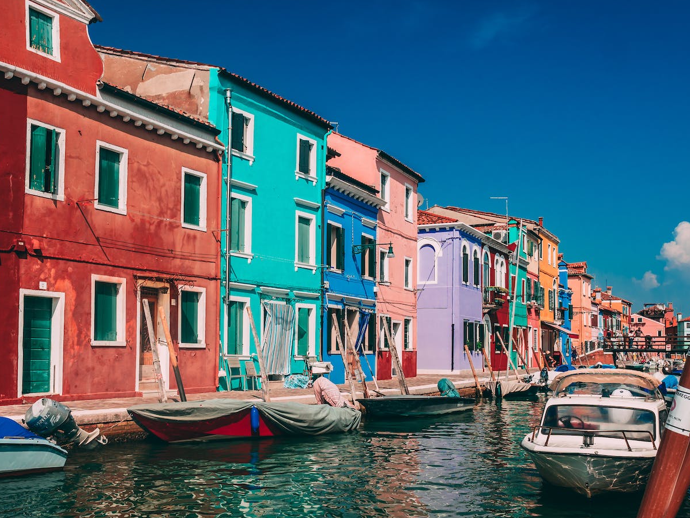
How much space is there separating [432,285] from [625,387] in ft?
78.7

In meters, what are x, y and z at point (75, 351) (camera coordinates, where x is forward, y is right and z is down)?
(17.07, -5.91, 2.02)

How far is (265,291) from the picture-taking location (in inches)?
955

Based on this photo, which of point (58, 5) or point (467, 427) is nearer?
point (58, 5)

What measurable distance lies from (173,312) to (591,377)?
10309 mm

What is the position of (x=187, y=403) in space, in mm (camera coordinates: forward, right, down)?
(15471, -3103, 2840)

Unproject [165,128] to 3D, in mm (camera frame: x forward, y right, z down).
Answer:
(19887, -4559, -3314)

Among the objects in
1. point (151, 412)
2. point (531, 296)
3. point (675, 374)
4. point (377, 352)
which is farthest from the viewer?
point (531, 296)

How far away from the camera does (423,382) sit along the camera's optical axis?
30842 millimetres

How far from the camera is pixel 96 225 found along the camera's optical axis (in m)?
17.9

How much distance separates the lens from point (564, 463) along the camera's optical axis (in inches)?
430

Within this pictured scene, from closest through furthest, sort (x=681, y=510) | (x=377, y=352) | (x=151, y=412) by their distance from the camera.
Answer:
(x=681, y=510)
(x=151, y=412)
(x=377, y=352)

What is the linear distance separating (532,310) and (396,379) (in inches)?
1011

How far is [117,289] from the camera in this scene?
18634 millimetres

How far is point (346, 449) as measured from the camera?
1643cm

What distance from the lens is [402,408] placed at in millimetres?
22162

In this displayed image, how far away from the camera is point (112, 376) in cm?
1809

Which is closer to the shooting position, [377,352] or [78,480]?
[78,480]

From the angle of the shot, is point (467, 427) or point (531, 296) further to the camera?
point (531, 296)

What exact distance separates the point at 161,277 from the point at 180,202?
7.25 feet

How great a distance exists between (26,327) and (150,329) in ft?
8.49

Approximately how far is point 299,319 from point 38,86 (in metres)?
12.4

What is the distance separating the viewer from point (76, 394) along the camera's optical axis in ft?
55.9
